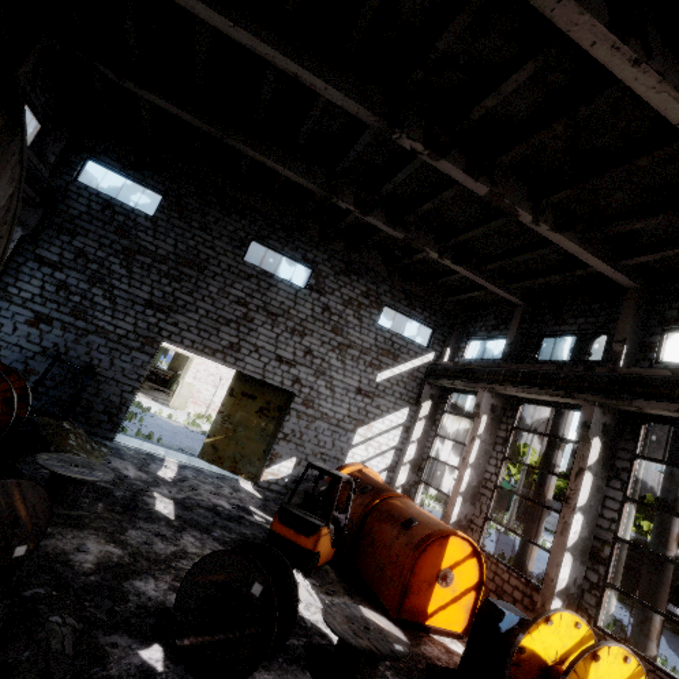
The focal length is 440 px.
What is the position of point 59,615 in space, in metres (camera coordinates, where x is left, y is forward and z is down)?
(3.56, 5.96, 3.51)

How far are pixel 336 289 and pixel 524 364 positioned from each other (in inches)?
328

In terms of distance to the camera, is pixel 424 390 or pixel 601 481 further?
pixel 424 390

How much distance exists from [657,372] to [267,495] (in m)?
13.5

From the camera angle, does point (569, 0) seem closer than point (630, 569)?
Yes

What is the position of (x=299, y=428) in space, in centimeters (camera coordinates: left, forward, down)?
(161, 1821, 363)

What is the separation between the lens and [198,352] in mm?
17050

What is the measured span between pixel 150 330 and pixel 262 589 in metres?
12.6

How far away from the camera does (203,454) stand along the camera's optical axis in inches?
730

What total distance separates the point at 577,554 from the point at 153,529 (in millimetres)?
10132

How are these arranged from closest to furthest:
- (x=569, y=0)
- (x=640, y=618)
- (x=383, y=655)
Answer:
1. (x=569, y=0)
2. (x=383, y=655)
3. (x=640, y=618)

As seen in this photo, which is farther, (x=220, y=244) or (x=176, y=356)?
(x=176, y=356)

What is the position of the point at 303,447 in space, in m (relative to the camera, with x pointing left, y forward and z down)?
(1.44, 18.24, 4.42)

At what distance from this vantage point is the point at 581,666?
20.8 ft

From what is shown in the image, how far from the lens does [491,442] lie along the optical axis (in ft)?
51.2

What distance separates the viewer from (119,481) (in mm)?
12340

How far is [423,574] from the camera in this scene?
33.7ft

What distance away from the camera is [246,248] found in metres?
17.7

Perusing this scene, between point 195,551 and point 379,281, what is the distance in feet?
42.9

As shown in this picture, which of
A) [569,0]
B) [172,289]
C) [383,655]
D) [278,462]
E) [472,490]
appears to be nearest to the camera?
[569,0]

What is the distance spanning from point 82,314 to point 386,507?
484 inches

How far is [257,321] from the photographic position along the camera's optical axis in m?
17.8

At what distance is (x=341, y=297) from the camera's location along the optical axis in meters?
18.9
